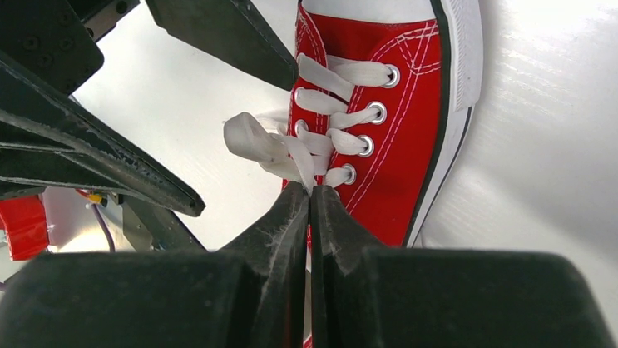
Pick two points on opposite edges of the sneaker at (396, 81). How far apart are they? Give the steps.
Actual size ≈ 9.1 cm
Edges: (296, 32), (470, 118)
Size in the image = √((470 - 296)² + (118 - 32)²) = 194 px
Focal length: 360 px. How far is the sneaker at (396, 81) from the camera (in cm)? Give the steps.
Depth = focal length · actual size / size in the image = 360 · 9.1 / 194 = 16.9 cm
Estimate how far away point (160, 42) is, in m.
0.338
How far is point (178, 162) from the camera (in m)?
0.374
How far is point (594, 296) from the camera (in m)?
0.030
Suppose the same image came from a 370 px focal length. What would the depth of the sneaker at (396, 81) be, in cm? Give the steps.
Depth = focal length · actual size / size in the image = 370 · 9.1 / 194 = 17.4 cm
